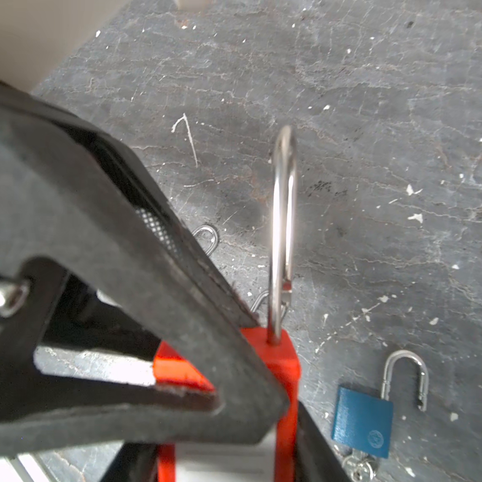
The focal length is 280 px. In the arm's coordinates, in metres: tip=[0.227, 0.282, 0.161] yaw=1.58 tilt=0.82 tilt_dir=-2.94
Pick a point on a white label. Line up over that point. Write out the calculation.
White label: at (216, 469)
Spot straight below the gripper: (222, 413)
Gap right in the image: about 0.001 m
Gap up in the image: about -0.010 m
Image right, in the arm's axes = (cos(yaw), sin(yaw)) = (cos(1.58), sin(1.58)) = (-0.009, 1.000)
Image up, in the arm's axes = (-sin(yaw), cos(yaw)) = (-1.000, -0.009)
Move = gap right * image right + gap up * image up = 0.001 * (-0.009, 1.000) + (-0.010) * (-1.000, -0.009) = (0.010, 0.001) m
Goal = tip + move = (0.227, 0.282) + (0.010, 0.001) = (0.237, 0.283) m
Length of the move = sqrt(0.010^2 + 0.001^2) = 0.010 m
Lined up to begin with (within 0.02 m)? 0.010 < 0.02, so yes
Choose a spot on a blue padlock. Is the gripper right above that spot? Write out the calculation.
Blue padlock: at (362, 421)
Spot straight below the gripper: (222, 413)
Gap right in the image: about 0.073 m
Gap up in the image: about -0.025 m
Image right, in the arm's axes = (cos(yaw), sin(yaw)) = (cos(1.58), sin(1.58)) = (-0.009, 1.000)
Image up, in the arm's axes = (-sin(yaw), cos(yaw)) = (-1.000, -0.009)
Move = gap right * image right + gap up * image up = 0.073 * (-0.009, 1.000) + (-0.025) * (-1.000, -0.009) = (0.024, 0.073) m
Goal = tip + move = (0.227, 0.282) + (0.024, 0.073) = (0.251, 0.355) m
Length of the move = sqrt(0.024^2 + 0.073^2) = 0.077 m
Lined up (within 0.02 m)? 0.077 >= 0.02, so no
